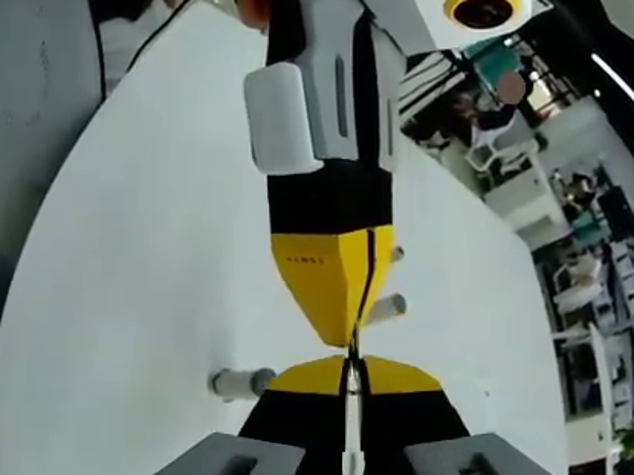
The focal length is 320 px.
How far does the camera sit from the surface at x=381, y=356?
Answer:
Approximately 32.0 cm.
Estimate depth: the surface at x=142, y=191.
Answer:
Approximately 23.0 cm.
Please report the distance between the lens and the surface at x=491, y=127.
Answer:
Approximately 199.1 cm.
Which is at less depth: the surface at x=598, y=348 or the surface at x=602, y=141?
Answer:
The surface at x=598, y=348.
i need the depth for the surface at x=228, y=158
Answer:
Approximately 30.1 cm.
